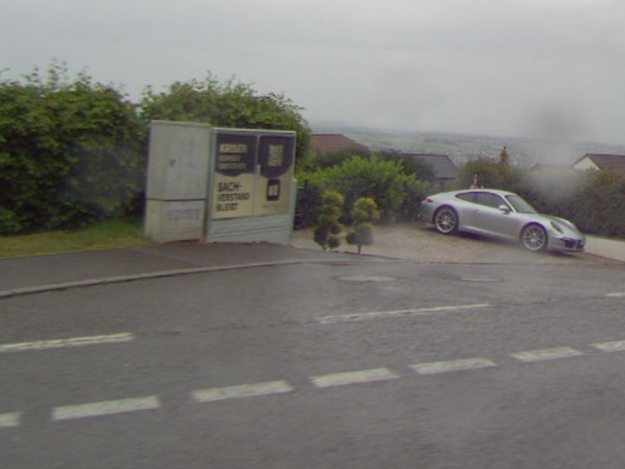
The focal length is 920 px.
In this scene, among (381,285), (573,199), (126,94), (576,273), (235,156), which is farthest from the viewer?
(573,199)

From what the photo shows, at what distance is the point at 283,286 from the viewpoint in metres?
9.13

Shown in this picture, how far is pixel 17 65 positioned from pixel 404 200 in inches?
539

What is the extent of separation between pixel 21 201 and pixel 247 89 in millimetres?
3459

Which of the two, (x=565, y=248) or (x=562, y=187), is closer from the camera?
(x=565, y=248)

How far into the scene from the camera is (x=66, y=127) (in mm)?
13583

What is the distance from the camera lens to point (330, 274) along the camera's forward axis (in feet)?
31.9

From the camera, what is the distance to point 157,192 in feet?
41.0

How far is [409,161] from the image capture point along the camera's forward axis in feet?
102

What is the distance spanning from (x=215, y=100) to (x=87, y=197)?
87.1 inches

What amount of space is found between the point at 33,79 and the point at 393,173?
12.3m

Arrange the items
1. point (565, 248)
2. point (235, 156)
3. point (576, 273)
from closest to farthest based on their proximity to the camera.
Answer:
point (576, 273) < point (235, 156) < point (565, 248)

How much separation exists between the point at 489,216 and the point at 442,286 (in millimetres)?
14480

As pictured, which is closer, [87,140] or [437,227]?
[87,140]

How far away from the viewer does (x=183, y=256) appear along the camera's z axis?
438 inches

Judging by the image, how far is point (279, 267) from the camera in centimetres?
1074

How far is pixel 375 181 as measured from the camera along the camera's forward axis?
2394cm

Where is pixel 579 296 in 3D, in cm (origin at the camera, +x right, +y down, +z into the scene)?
(236, 56, 798)

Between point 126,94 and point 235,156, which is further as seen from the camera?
point 126,94

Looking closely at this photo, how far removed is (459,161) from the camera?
26.9 m

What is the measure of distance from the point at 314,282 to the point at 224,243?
3.88m

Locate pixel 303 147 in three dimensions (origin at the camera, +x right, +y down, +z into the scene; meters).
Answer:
(-0.10, -1.37, 15.43)

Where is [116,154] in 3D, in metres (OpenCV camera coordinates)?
(-2.67, -1.11, 13.98)
